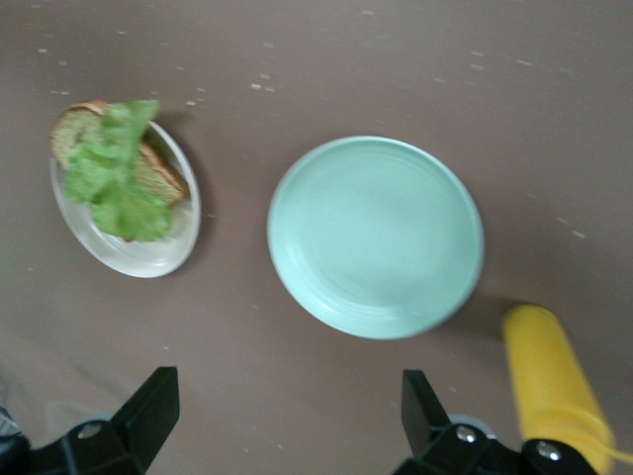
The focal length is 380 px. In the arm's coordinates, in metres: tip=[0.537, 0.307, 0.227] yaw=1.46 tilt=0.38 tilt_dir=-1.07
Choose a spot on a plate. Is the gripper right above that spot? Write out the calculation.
Plate: pixel (377, 233)
Going straight down, the gripper lands at: (379, 226)
Gap right in the picture ≈ -0.002 m
Gap up in the picture ≈ -0.006 m
Picture right, in the arm's axes = (cos(yaw), sin(yaw)) = (cos(1.46), sin(1.46)) = (0.111, 0.994)
Picture up, in the arm's axes = (-sin(yaw), cos(yaw)) = (-0.994, 0.111)
Move = gap right × picture right + gap up × picture up = -0.002 × (0.111, 0.994) + (-0.006) × (-0.994, 0.111) = (0.006, -0.003) m
Target = tip + move = (0.537, 0.307) + (0.006, -0.003) = (0.543, 0.304) m
Distance to move = √(0.006² + (-0.003)²) = 0.007 m
Lined up (within 0.02 m)? 0.007 < 0.02, so yes
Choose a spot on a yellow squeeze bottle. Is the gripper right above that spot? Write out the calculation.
Yellow squeeze bottle: pixel (557, 405)
Going straight down, the gripper lands at: (379, 226)
Gap right in the picture ≈ 0.136 m
Gap up in the picture ≈ -0.069 m
Picture right, in the arm's axes = (cos(yaw), sin(yaw)) = (cos(1.46), sin(1.46)) = (0.111, 0.994)
Picture up, in the arm's axes = (-sin(yaw), cos(yaw)) = (-0.994, 0.111)
Move = gap right × picture right + gap up × picture up = 0.136 × (0.111, 0.994) + (-0.069) × (-0.994, 0.111) = (0.084, 0.128) m
Target = tip + move = (0.537, 0.307) + (0.084, 0.128) = (0.621, 0.435) m
Distance to move = √(0.084² + 0.128²) = 0.153 m
Lined up (within 0.02 m)? 0.153 ≥ 0.02, so no
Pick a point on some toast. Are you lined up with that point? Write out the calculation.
Toast: pixel (77, 124)
Going straight down, the gripper lands at: (379, 226)
Gap right in the picture ≈ -0.310 m
Gap up in the picture ≈ 0.098 m
Picture right, in the arm's axes = (cos(yaw), sin(yaw)) = (cos(1.46), sin(1.46)) = (0.111, 0.994)
Picture up, in the arm's axes = (-sin(yaw), cos(yaw)) = (-0.994, 0.111)
Move = gap right × picture right + gap up × picture up = -0.310 × (0.111, 0.994) + 0.098 × (-0.994, 0.111) = (-0.132, -0.297) m
Target = tip + move = (0.537, 0.307) + (-0.132, -0.297) = (0.405, 0.010) m
Distance to move = √((-0.132)² + (-0.297)²) = 0.325 m
Lined up (within 0.02 m)? 0.325 ≥ 0.02, so no
